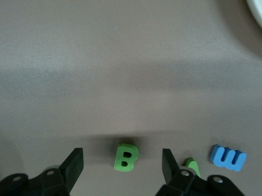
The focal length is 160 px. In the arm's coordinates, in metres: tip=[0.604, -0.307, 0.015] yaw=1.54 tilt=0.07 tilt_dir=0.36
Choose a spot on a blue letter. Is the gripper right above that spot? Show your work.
Blue letter: at (228, 158)
Spot straight below the gripper: (122, 152)
Error right in the image ≈ 0.123 m
Error up in the image ≈ -0.012 m
Image right, in the arm's axes = (cos(yaw), sin(yaw)) = (cos(1.54), sin(1.54)) = (0.031, 1.000)
Image up, in the arm's axes = (-sin(yaw), cos(yaw)) = (-1.000, 0.031)
Move = error right * image right + error up * image up = 0.123 * (0.031, 1.000) + (-0.012) * (-1.000, 0.031) = (0.016, 0.123) m
New position = tip + move = (0.604, -0.307) + (0.016, 0.123) = (0.620, -0.184) m
Length of the move = sqrt(0.016^2 + 0.123^2) = 0.124 m
Lined up (within 0.02 m)? 0.124 >= 0.02, so no
